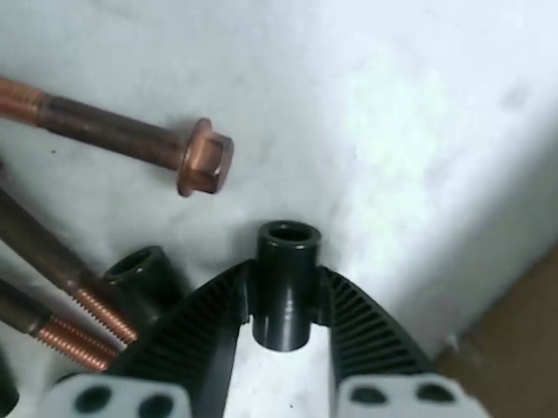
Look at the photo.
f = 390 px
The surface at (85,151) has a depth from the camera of 4.0 inches.
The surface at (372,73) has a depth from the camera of 3.6 inches.
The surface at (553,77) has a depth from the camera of 3.5 inches.
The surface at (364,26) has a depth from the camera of 3.5 inches.
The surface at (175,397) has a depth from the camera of 2.9 inches.
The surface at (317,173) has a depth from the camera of 4.0 inches.
